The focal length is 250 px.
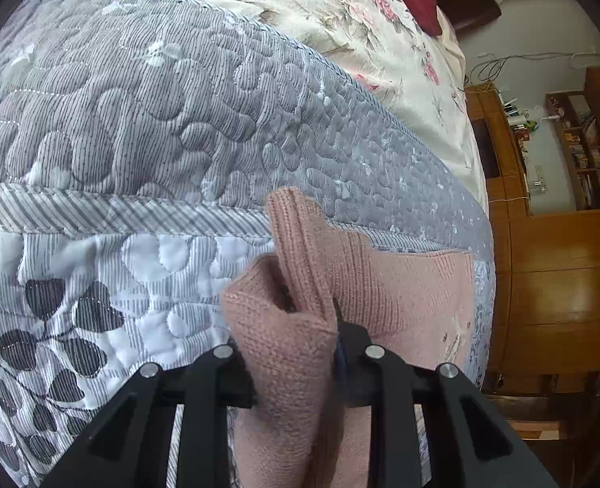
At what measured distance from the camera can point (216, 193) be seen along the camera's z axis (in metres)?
0.126

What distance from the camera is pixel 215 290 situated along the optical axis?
129mm

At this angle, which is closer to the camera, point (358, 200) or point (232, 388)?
point (232, 388)

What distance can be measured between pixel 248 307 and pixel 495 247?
1928mm

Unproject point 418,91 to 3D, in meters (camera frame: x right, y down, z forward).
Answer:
(0.235, -0.302, 0.380)

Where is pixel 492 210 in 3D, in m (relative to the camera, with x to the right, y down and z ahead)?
(1.425, -0.253, 1.405)

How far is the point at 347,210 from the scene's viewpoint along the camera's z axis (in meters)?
0.218

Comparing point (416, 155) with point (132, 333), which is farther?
point (416, 155)

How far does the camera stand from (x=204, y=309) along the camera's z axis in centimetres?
12.2

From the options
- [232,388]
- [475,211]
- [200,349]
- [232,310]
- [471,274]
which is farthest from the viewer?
[475,211]

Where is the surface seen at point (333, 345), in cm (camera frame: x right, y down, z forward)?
(1.2, 3.7, 8.5)

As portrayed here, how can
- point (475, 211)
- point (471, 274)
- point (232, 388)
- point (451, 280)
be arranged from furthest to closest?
point (475, 211) > point (471, 274) > point (451, 280) > point (232, 388)

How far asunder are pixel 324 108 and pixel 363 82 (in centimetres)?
8.7

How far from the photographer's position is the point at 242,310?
87 millimetres

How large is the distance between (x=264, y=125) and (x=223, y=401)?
0.142m

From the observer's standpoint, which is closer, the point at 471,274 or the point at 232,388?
the point at 232,388

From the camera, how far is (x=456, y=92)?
0.666 m

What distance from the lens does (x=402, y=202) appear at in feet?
0.954

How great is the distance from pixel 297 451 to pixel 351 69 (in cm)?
30.4

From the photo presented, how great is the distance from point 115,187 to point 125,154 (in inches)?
0.57

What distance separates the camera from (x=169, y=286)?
0.107m

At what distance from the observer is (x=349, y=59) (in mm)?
205

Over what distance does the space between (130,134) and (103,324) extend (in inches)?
3.30
